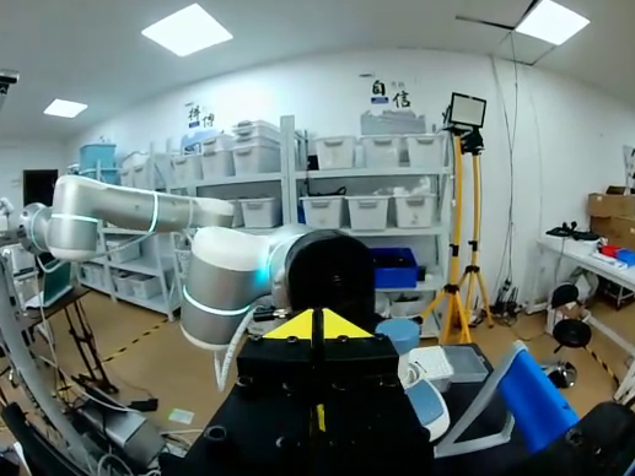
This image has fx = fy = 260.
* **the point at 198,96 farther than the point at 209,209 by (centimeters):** 176
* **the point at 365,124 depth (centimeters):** 214
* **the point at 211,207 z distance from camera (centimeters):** 65
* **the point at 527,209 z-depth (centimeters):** 196
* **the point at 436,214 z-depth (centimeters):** 201
